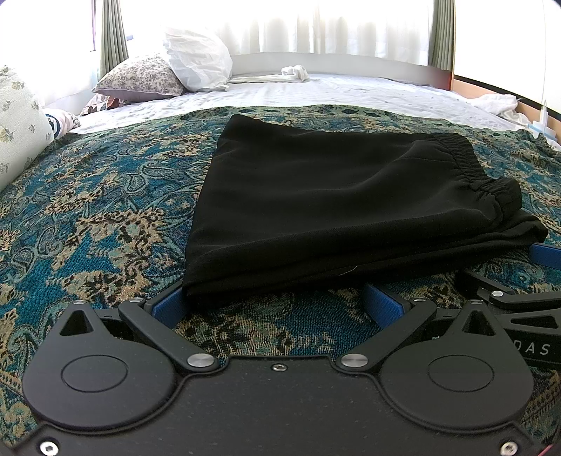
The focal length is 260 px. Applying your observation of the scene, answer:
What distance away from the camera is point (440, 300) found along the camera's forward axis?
0.461ft

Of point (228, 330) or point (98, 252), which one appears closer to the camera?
point (228, 330)

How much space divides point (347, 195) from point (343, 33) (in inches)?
66.89

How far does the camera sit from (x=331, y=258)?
5.64 inches

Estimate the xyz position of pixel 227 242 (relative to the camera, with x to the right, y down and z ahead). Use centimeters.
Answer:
(-3.1, 1.1, 15.7)

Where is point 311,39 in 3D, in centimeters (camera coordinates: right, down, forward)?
(20.7, -116.0, 134.8)

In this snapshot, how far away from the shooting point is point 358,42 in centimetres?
136.6

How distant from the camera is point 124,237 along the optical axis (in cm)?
19.6

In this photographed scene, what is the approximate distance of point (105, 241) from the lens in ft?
0.631

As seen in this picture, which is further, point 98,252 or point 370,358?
point 98,252

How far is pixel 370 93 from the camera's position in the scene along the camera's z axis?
0.837 m

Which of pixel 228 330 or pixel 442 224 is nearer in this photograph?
pixel 228 330

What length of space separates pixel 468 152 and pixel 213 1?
1.750 metres

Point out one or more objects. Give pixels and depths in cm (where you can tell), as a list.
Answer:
- patterned blue bedspread (105, 225): 21.2 cm
- small white cloth (295, 72): 112.3 cm
- floral cushion (18, 123)

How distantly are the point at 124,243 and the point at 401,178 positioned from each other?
0.245 meters

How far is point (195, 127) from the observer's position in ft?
1.512

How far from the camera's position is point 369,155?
26.7 centimetres

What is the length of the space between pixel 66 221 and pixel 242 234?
0.214 m
